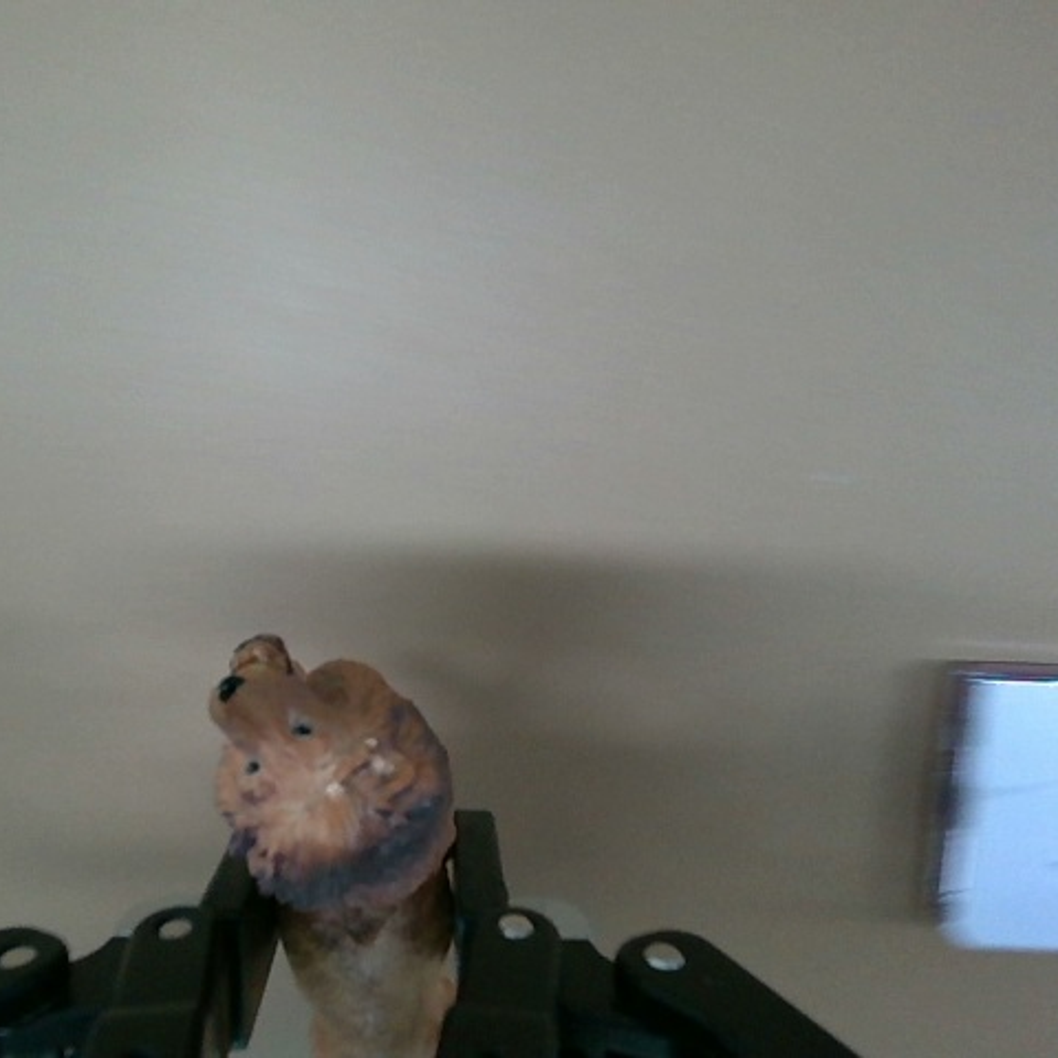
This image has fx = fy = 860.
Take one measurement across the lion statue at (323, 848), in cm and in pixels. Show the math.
Actual span ~ 3.3 cm
Opposite edges: (241, 856), (454, 836)
Span in pixels = sqrt((454 - 241)**2 + (856 - 836)**2) = 214 px
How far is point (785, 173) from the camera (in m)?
0.243
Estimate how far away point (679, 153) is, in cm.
24.3
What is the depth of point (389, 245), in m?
0.246
